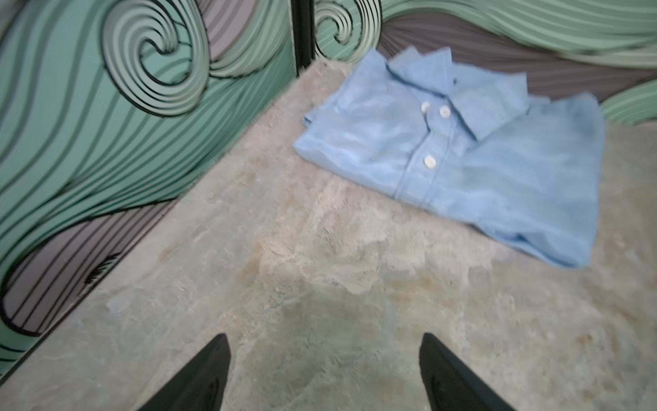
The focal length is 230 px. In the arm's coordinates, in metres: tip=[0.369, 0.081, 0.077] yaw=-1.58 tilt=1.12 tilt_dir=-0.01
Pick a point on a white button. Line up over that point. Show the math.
White button: at (429, 161)
Where the gripper would land: (322, 365)
Offset right in the image ≈ 0.102 m
Offset up in the image ≈ 0.147 m
Image right, in the arm's axes = (cos(yaw), sin(yaw)) = (cos(-1.58), sin(-1.58)) = (-0.009, -1.000)
Image up, in the arm's axes = (-sin(yaw), cos(yaw)) = (1.000, -0.009)
Move = offset right × image right + offset up × image up = 0.102 × (-0.009, -1.000) + 0.147 × (1.000, -0.009) = (0.146, -0.103) m
Target = tip + move = (0.369, 0.081) + (0.146, -0.103) = (0.515, -0.022) m
Length of the move = √(0.146² + (-0.103)²) = 0.179 m
Lined up before moving (within 0.02 m)? 0.179 ≥ 0.02, so no
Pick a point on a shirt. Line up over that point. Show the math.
Shirt: at (436, 130)
Where the gripper would land: (322, 365)
Offset right in the image ≈ 0.121 m
Offset up in the image ≈ 0.190 m
Image right, in the arm's axes = (cos(yaw), sin(yaw)) = (cos(-1.58), sin(-1.58)) = (-0.009, -1.000)
Image up, in the arm's axes = (-sin(yaw), cos(yaw)) = (1.000, -0.009)
Move = offset right × image right + offset up × image up = 0.121 × (-0.009, -1.000) + 0.190 × (1.000, -0.009) = (0.189, -0.123) m
Target = tip + move = (0.369, 0.081) + (0.189, -0.123) = (0.558, -0.042) m
Length of the move = √(0.189² + (-0.123)²) = 0.225 m
Lined up before moving (within 0.02 m)? 0.225 ≥ 0.02, so no
